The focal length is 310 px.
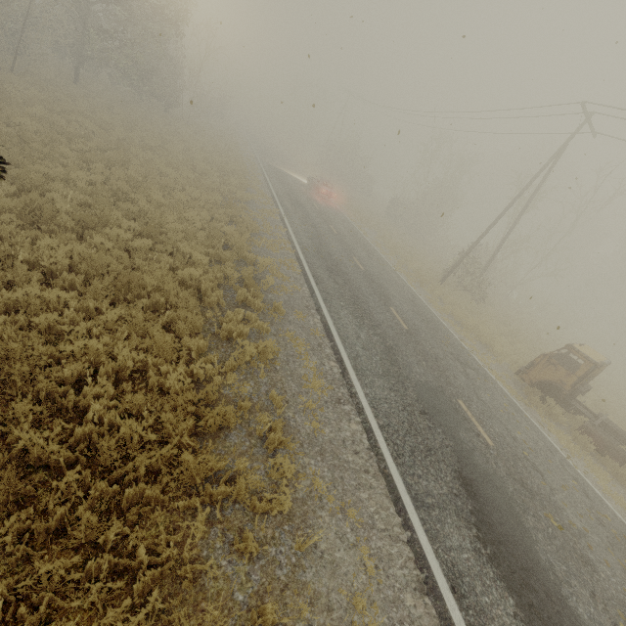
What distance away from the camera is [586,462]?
33.7ft

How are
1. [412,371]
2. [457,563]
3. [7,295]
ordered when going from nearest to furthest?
[457,563] < [7,295] < [412,371]

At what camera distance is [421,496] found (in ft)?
19.5

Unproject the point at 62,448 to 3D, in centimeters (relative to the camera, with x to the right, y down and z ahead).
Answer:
(-350, 189, 437)

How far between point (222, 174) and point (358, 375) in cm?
1742

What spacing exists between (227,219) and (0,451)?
11.0 metres

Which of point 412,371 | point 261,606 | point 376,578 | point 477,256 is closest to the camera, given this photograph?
point 261,606

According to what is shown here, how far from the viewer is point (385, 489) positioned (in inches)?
232

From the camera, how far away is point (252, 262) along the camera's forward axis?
11305 mm

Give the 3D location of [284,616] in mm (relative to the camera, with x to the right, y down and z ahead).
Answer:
(-350, 3682, 3795)

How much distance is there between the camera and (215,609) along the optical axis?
3.60m

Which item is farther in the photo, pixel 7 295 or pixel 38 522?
pixel 7 295

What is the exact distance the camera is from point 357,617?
411 centimetres

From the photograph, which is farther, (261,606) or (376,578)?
(376,578)

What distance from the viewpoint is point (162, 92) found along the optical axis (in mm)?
28453

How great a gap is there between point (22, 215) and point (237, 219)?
763 cm

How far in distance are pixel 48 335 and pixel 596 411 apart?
67.7 feet

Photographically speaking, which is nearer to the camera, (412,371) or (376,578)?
(376,578)

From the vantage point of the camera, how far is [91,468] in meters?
4.34

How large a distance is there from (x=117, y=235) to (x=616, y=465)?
17471 mm

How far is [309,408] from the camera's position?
22.3 feet
